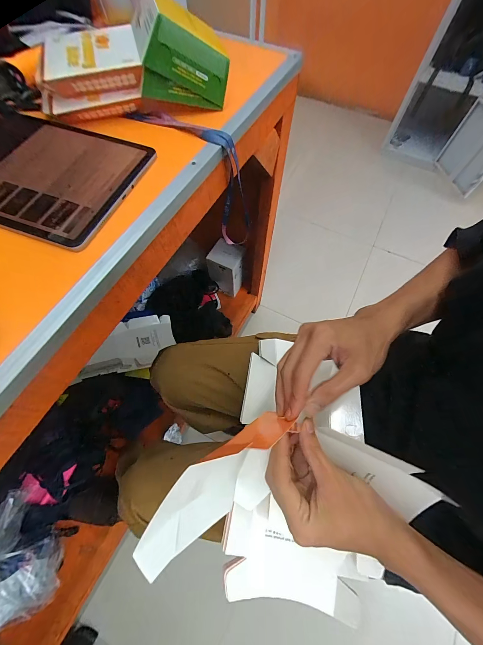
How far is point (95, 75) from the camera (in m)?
0.32
